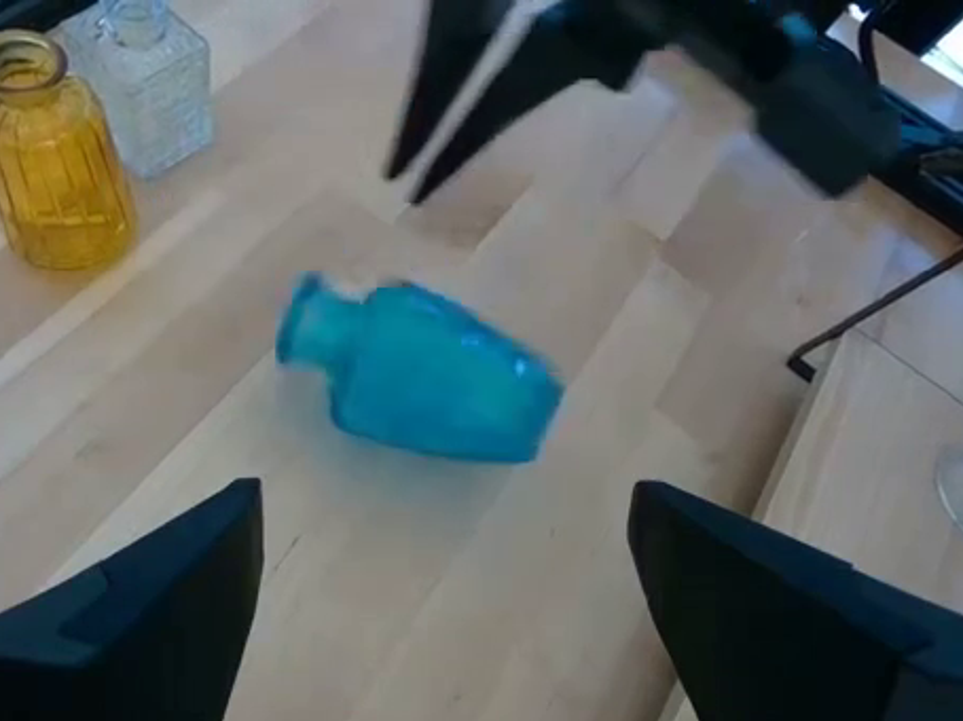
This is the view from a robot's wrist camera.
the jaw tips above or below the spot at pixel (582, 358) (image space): Below.
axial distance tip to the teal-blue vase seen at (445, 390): 6.8 inches.
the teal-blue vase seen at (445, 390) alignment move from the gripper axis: Right 0.6 inches and down 1.7 inches.
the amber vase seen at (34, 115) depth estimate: 11.1 inches.
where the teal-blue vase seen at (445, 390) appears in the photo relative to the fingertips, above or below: Above.
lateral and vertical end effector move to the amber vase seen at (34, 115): Left 6.1 inches and up 2.6 inches.
